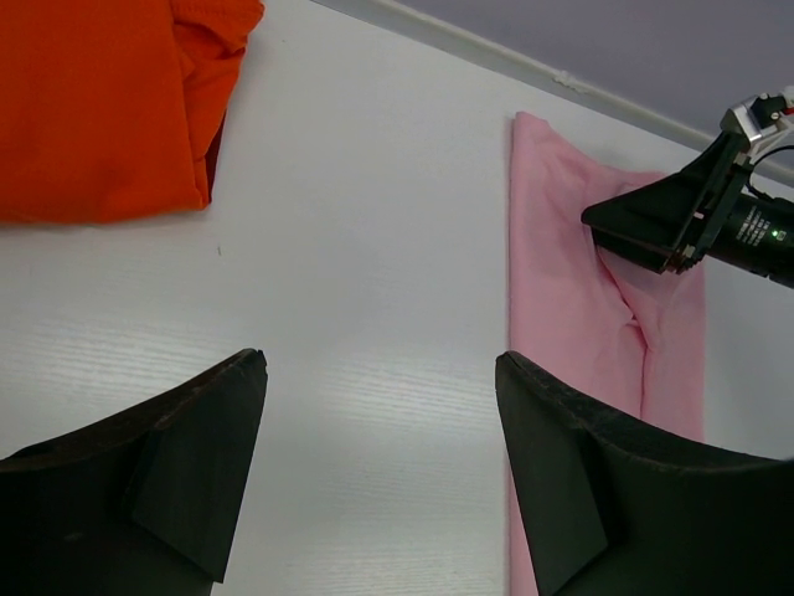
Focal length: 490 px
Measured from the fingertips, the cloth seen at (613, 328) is 15.1 in away.
